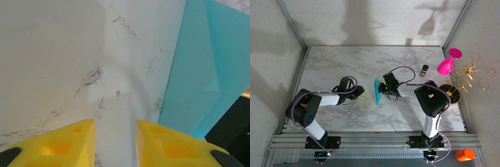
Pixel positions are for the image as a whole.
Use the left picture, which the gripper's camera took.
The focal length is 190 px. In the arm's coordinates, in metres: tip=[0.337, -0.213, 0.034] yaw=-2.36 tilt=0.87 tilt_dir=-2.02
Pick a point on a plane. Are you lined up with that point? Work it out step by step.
Plane: at (211, 66)
Spot straight below the gripper: (85, 114)
Error right in the picture ≈ 0.090 m
Error up in the picture ≈ 0.019 m
Picture right, in the arm's axes = (cos(yaw), sin(yaw)) = (cos(-2.36), sin(-2.36)) = (-0.710, -0.704)
Picture up, in the arm's axes = (-sin(yaw), cos(yaw)) = (0.704, -0.710)
Move = error right * picture right + error up * picture up = 0.090 * (-0.710, -0.704) + 0.019 * (0.704, -0.710) = (-0.051, -0.077) m
Target = tip + move = (0.337, -0.213) + (-0.051, -0.077) = (0.286, -0.290) m
Length of the move = sqrt((-0.051)^2 + (-0.077)^2) = 0.092 m
Lined up (within 0.02 m)? 0.092 >= 0.02, so no
